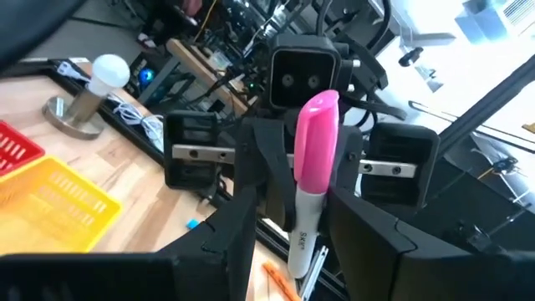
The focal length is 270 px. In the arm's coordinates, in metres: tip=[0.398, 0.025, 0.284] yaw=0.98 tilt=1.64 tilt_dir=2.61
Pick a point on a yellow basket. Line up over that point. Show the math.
Yellow basket: pixel (60, 212)
Going straight down, the gripper lands at: (290, 204)
Error right in the picture ~ -0.135 m
Error up in the picture ~ 0.217 m (measured parallel to the ground, though from here the point appears below the landing spot)
Picture right, in the arm's axes = (cos(yaw), sin(yaw)) = (cos(0.98), sin(0.98)) = (0.557, 0.830)
Picture up, in the arm's axes = (-sin(yaw), cos(yaw)) = (-0.830, 0.557)
Move = error right * picture right + error up * picture up = -0.135 * (0.557, 0.830) + 0.217 * (-0.830, 0.557) = (-0.255, 0.009) m
Target = tip + move = (0.398, 0.025) + (-0.255, 0.009) = (0.143, 0.034) m
Distance to move = sqrt((-0.255)**2 + 0.009**2) = 0.255 m
Lined up before moving (within 0.02 m)? 0.255 >= 0.02, so no
